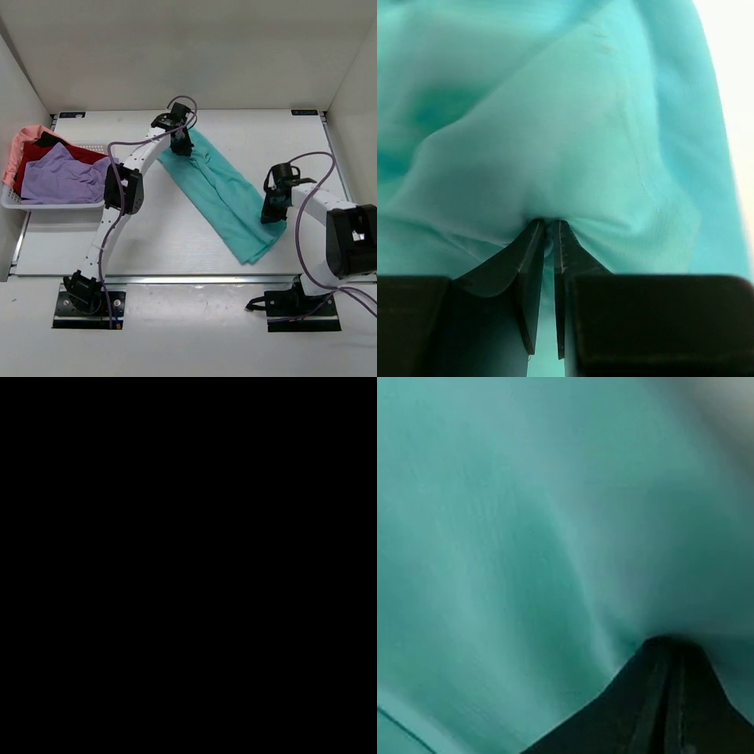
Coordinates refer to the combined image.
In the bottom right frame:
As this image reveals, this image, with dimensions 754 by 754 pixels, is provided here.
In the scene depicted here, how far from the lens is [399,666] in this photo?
171 millimetres

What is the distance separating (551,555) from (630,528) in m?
0.02

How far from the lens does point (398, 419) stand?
0.14m

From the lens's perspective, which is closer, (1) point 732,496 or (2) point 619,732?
(2) point 619,732

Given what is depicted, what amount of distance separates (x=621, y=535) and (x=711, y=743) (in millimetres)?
51

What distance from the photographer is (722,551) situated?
127 millimetres

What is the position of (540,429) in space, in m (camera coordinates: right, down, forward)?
(-0.004, -0.023, 0.125)

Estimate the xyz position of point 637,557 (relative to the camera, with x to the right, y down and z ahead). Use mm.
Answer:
(13, -1, 132)

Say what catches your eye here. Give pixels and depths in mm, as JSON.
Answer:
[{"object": "teal cloth", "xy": [390, 465], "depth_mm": 143}]

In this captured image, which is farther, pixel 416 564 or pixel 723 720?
pixel 416 564

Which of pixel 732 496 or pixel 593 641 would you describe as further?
pixel 593 641

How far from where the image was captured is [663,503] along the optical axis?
0.12 m

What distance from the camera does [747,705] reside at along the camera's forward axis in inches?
5.68

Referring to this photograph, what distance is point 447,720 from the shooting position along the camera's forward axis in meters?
0.17

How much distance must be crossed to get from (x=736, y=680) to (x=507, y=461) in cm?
6.2

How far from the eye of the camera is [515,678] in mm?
160

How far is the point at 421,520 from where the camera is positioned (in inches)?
5.82

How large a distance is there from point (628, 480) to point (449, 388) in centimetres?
3.4
